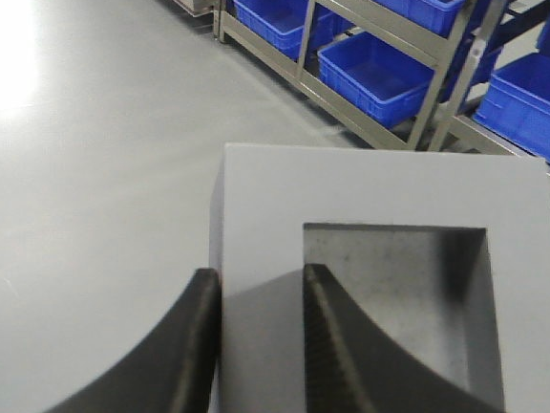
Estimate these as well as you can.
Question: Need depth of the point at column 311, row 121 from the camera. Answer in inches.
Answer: 80.6 inches or so.

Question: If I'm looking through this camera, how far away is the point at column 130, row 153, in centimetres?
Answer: 173.9 centimetres.

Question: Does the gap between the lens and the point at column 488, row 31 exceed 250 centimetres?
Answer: no

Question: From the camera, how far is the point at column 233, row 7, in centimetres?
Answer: Depth: 236.4 centimetres.

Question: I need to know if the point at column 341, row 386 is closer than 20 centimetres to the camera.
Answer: yes

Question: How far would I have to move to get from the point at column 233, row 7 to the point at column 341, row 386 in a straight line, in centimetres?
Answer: 251.8 centimetres or so.

